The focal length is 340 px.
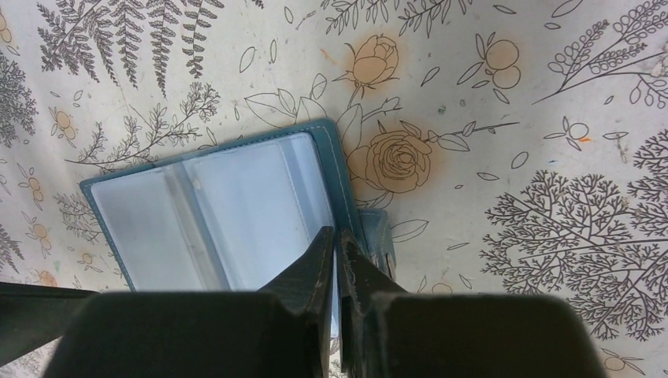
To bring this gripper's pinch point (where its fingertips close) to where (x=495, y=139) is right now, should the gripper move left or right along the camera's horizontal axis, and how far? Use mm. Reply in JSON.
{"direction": "right", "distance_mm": 59}

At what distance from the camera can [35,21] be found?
0.579 ft

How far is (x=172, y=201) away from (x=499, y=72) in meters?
0.17

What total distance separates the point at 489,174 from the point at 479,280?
0.05 metres

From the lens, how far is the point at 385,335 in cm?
3.2

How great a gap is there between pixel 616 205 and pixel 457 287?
0.07m

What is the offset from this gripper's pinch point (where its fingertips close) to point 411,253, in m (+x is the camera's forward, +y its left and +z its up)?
(0.000, -0.033, -0.008)

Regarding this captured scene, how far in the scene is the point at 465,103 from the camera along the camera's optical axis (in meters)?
0.12

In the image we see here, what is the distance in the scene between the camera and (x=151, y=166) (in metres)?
0.18

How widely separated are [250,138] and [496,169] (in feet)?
0.34

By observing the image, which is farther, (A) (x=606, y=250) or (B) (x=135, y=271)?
(B) (x=135, y=271)

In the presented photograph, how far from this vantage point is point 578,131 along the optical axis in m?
0.12

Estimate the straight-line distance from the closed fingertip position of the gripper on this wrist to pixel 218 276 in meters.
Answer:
0.08

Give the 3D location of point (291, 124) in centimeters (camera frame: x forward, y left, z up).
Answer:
(14.8, 2.0, 3.0)

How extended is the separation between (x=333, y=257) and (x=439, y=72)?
0.08 m

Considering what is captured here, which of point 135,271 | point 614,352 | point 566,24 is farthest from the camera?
point 135,271

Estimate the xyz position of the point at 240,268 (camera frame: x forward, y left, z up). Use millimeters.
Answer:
(180, 51, -40)

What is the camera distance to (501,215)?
132mm

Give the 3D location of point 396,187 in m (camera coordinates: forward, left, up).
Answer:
(0.142, -0.025, 0.002)

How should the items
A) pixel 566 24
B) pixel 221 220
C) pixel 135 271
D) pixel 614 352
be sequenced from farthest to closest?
1. pixel 135 271
2. pixel 221 220
3. pixel 614 352
4. pixel 566 24

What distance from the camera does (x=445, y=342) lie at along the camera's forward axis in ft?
0.10

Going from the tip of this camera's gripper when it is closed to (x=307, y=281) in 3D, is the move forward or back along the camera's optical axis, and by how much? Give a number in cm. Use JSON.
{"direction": "back", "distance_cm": 6.3}

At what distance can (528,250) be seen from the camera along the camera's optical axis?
0.436 ft

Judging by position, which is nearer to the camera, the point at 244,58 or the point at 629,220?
the point at 629,220

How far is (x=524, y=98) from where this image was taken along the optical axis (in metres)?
0.12

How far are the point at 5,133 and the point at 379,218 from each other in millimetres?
242
